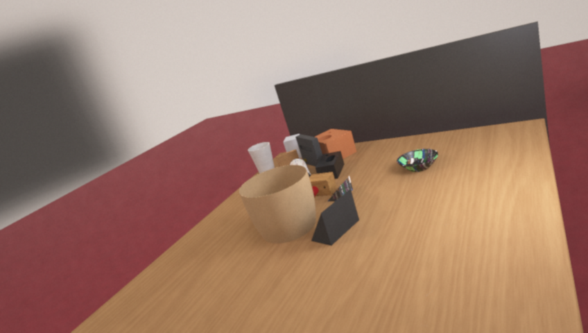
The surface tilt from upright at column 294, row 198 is 1 degree.
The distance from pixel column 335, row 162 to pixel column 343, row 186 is 15.9 centimeters.
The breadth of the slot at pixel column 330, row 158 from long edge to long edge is 2.4 centimeters.
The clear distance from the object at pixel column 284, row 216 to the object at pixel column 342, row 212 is 3.1 centimeters.
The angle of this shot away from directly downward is 71 degrees.
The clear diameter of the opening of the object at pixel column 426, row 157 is 10.4 centimeters.
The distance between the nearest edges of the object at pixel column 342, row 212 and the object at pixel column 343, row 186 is 7.6 centimeters.
